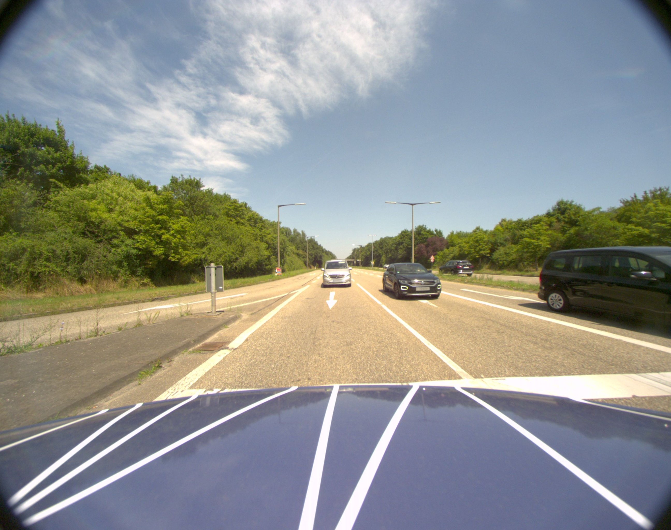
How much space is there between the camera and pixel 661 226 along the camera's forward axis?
19.3 meters

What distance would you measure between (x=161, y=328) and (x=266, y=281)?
16.0 metres

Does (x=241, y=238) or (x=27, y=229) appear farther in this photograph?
(x=241, y=238)

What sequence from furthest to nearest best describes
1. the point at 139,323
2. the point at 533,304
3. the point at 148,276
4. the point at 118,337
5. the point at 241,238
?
the point at 241,238 > the point at 148,276 > the point at 533,304 > the point at 139,323 > the point at 118,337

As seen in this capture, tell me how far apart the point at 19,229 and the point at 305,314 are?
1859 cm

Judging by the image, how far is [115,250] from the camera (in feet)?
52.3

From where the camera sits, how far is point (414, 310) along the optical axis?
26.6 ft

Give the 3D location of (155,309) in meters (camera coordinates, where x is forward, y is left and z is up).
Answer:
(9.51, 7.31, -1.67)

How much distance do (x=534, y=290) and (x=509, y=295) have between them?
132cm

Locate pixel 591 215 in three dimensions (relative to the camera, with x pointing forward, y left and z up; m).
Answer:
(26.67, -28.78, 5.87)

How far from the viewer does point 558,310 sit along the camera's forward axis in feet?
22.1

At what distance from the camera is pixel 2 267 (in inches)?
492

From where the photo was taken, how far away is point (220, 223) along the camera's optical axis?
24.3 meters

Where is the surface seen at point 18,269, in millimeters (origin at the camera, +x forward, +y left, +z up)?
(12236, 16530, -89)

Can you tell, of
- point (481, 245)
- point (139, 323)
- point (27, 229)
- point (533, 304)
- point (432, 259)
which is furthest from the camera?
point (432, 259)

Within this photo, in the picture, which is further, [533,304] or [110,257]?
[110,257]

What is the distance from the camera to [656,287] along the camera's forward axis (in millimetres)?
4719

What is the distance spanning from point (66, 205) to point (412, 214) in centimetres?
3032

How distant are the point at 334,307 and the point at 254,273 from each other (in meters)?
27.3

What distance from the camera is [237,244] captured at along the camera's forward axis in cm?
2420

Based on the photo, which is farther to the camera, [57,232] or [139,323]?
[57,232]

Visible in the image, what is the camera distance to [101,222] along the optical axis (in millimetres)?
16234

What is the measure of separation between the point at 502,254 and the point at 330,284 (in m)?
32.8
